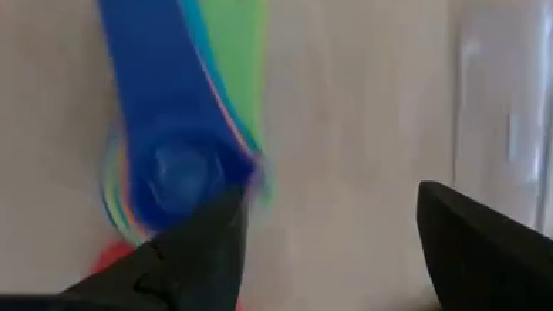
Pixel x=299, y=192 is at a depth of 11.9 inches.
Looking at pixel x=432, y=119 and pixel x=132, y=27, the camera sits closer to pixel x=132, y=27.
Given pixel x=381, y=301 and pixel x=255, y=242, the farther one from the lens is pixel x=381, y=301.
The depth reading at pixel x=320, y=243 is 12.7 inches.
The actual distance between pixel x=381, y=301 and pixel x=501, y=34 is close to 8.7 inches.
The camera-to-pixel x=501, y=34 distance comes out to 12.6 inches.
